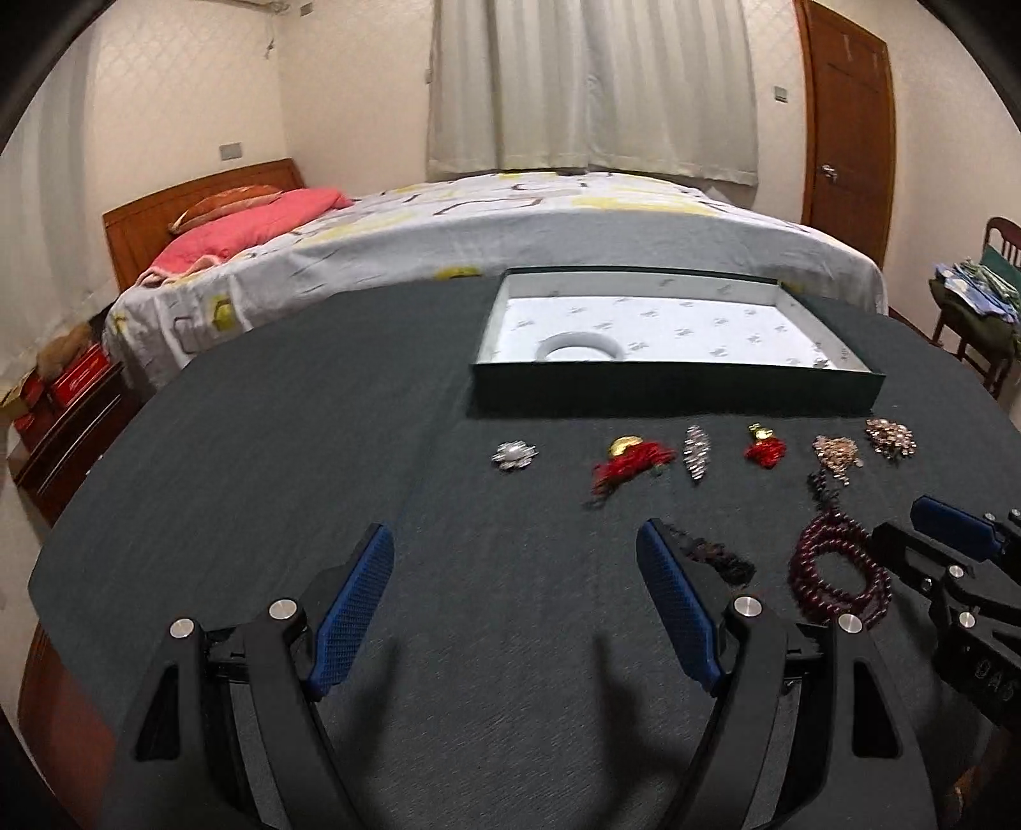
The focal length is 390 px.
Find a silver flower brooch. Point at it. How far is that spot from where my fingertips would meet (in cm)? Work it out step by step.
Where the fingertips would meet: at (515, 529), depth ≈ 13.1 cm
Silver flower brooch: at (514, 455), depth ≈ 21.7 cm
Forward = object depth − fingertip depth = 21.7 − 13.1 = 8.6 cm
Right of the fingertips ≈ 0.0 cm
Down from the fingertips ≈ -1.9 cm
Distance = √(forward² + right² + down²) = √(8.6² + 0.0² + (-1.9)²) = 8.8 cm
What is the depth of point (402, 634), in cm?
14.3
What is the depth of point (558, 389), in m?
0.244
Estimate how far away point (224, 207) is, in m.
0.888
